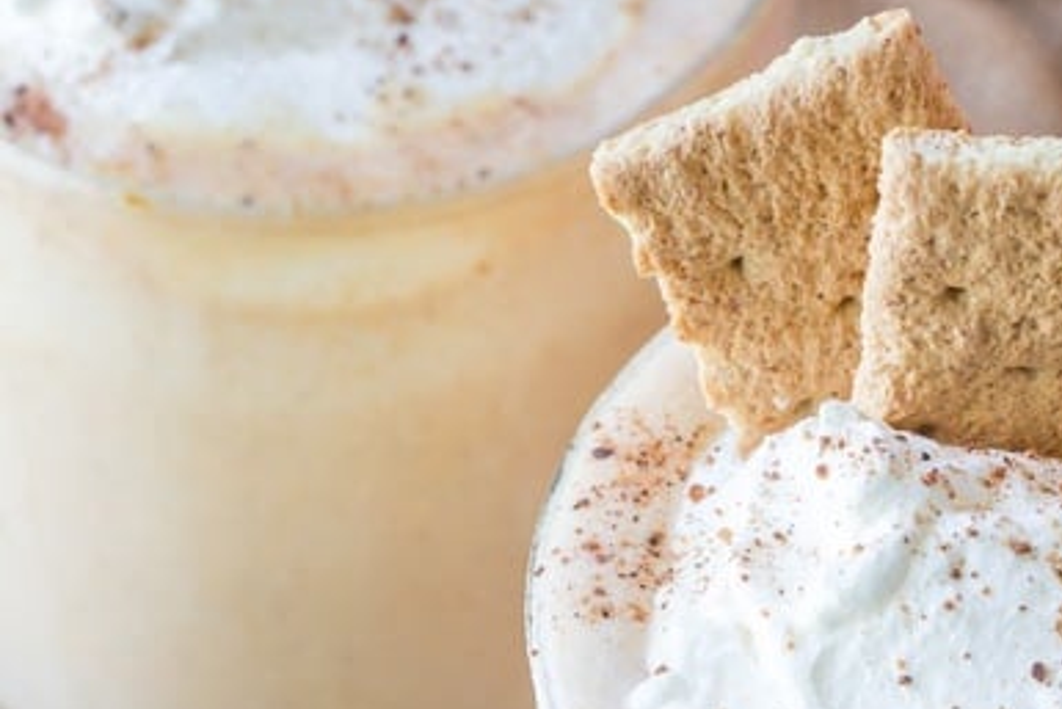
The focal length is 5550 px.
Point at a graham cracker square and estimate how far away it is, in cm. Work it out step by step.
Pixel: (773, 213)
Edges: (707, 398), (886, 9)
Span in the image = √((886 - 707)² + (398 - 9)²) = 428 px
Real span ≈ 3.5 cm
Distance = focal length · real span / span in the image = 5550 · 3.5 / 428 = 45.4 cm
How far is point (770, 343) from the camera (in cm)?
45.9
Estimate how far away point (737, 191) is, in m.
0.45
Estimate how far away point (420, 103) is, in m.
0.52
